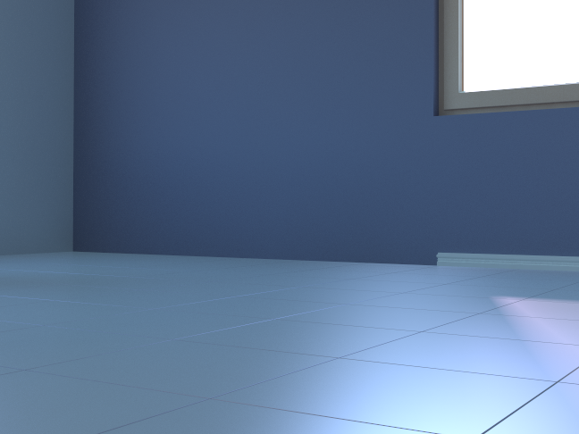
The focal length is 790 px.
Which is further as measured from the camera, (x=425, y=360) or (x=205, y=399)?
(x=425, y=360)

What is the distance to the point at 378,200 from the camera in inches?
154

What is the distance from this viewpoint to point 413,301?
7.45 ft

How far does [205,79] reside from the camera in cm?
452

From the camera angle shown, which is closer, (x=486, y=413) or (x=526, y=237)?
(x=486, y=413)

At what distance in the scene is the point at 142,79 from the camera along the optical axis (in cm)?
479

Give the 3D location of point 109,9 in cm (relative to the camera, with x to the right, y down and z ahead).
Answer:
(-111, -128, 495)

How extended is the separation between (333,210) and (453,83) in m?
0.88

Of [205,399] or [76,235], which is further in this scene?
[76,235]

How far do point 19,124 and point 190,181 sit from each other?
3.63 feet

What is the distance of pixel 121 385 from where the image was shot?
1.21 metres

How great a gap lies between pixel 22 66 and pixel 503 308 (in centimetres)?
365

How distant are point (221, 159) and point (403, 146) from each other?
1.13 m

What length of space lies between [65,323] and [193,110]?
9.30ft

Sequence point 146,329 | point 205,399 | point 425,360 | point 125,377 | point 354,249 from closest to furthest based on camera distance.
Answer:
point 205,399 → point 125,377 → point 425,360 → point 146,329 → point 354,249

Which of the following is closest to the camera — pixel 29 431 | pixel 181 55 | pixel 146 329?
pixel 29 431

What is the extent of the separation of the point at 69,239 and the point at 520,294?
3400 mm

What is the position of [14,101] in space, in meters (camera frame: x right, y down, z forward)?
(-1.61, -0.68, 4.77)

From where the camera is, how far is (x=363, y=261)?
3.96 m

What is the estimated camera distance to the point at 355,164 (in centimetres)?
398

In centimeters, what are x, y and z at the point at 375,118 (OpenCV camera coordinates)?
(43, -49, 391)

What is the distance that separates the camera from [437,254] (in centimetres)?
373

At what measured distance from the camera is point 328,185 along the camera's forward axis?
13.4 ft
